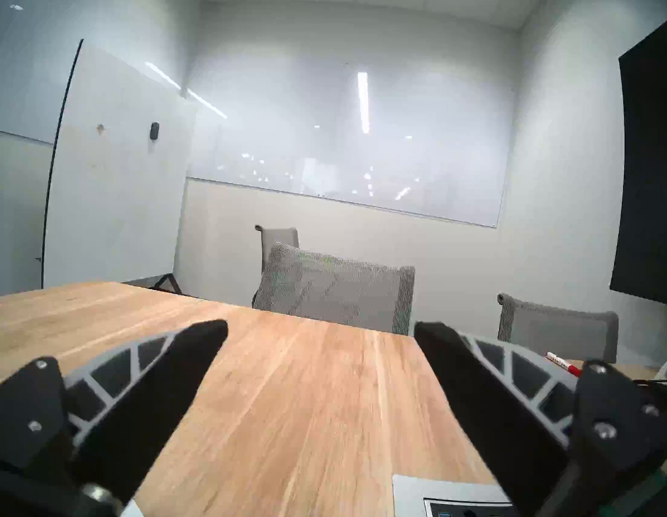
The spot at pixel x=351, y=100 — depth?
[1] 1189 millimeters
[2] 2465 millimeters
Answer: 2
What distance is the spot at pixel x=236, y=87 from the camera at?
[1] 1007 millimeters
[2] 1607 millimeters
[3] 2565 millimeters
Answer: 3
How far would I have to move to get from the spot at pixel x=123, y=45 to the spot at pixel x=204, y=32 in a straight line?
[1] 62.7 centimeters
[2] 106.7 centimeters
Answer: 2
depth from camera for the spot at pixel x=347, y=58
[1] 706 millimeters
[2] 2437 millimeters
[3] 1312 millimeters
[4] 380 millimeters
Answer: 2
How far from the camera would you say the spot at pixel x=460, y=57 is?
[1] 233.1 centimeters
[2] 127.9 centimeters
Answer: 1
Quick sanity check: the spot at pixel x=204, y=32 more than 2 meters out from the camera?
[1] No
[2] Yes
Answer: 2
